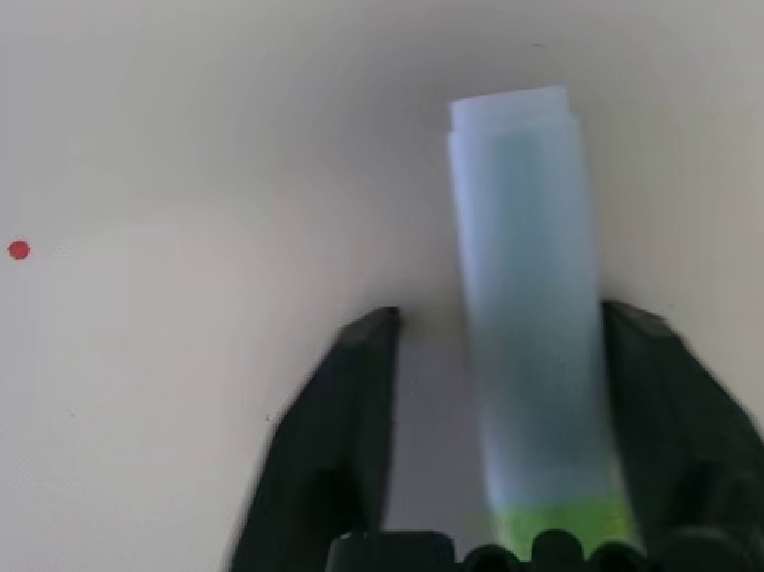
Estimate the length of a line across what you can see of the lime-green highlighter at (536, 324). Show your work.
True span ~ 2.6 cm
Opposite edges: (469, 333), (599, 316)
Apparent span = sqrt((599 - 469)**2 + (333 - 316)**2) = 131 px
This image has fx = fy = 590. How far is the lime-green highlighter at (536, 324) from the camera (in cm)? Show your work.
Distance from the camera = focal length * true span / apparent span = 590 * 2.6 / 131 = 11.7 cm
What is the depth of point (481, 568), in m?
0.066
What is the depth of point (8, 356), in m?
0.129
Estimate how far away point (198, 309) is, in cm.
12.5
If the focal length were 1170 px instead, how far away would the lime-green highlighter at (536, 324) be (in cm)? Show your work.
Distance from the camera = focal length * true span / apparent span = 1170 * 2.6 / 131 = 23.2 cm
